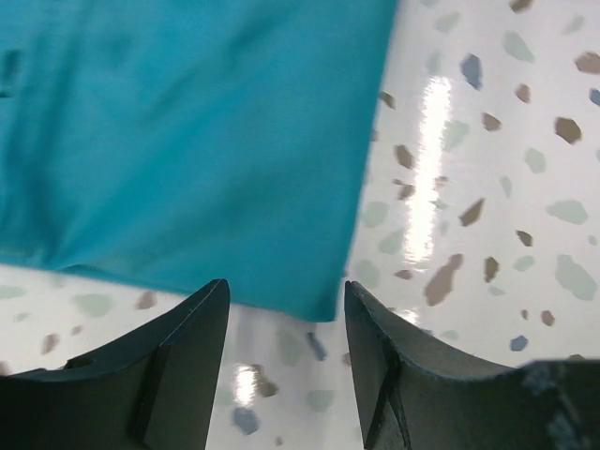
Counting only the direction the gripper points, the teal cloth at column 184, row 138 is ahead of the jaw tips by 7.6 centimeters.
